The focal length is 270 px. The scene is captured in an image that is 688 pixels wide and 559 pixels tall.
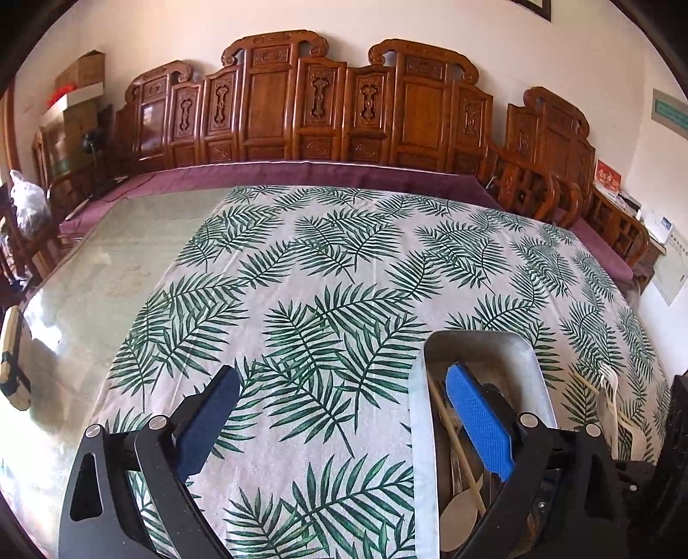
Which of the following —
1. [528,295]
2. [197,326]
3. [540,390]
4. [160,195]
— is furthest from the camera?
[160,195]

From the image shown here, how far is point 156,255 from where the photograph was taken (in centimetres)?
36.0

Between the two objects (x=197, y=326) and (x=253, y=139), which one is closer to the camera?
(x=197, y=326)

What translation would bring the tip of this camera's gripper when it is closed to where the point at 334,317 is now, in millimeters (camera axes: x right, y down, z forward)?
(-10, -7, 162)

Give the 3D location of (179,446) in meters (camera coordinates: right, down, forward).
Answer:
(-0.051, 0.048, 0.061)

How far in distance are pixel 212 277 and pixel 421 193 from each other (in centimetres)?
76.5

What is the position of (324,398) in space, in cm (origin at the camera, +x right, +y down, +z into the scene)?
(-1.7, 9.5, 22.4)

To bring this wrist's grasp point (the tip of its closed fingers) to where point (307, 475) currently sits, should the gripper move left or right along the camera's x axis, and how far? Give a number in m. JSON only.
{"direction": "left", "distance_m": 0.028}

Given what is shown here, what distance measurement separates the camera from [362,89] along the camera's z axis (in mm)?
910

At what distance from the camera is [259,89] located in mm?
906

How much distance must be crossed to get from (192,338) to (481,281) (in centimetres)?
39.3

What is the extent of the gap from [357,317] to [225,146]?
1201 millimetres

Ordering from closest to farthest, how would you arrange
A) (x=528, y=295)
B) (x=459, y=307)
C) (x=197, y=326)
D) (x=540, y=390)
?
(x=540, y=390), (x=197, y=326), (x=459, y=307), (x=528, y=295)

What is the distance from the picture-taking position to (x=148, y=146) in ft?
3.314

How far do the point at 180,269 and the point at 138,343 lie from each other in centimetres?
13.4

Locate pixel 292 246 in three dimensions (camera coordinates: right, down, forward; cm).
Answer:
(-7.6, -6.9, 38.5)

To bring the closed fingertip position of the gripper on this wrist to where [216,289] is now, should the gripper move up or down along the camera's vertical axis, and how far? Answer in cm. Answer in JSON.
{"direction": "up", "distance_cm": 3.9}

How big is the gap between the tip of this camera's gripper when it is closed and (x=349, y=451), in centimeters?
11.2

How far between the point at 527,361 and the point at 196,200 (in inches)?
25.68

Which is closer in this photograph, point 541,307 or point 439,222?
point 541,307

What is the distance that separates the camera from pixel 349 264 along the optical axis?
36.3 cm

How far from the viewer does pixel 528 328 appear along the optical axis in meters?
0.291

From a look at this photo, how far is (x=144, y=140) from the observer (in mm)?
989

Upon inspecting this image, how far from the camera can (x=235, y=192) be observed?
52.6 centimetres

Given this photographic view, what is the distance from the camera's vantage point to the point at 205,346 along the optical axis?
0.250 m

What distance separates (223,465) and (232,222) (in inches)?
15.28

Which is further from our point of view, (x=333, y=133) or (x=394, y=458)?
(x=333, y=133)
